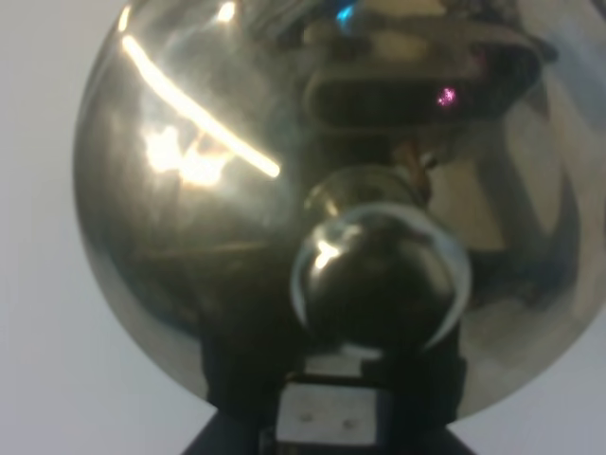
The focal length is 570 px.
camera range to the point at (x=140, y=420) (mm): 295
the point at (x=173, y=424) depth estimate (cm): 29.3
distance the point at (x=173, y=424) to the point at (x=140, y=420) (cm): 1.7
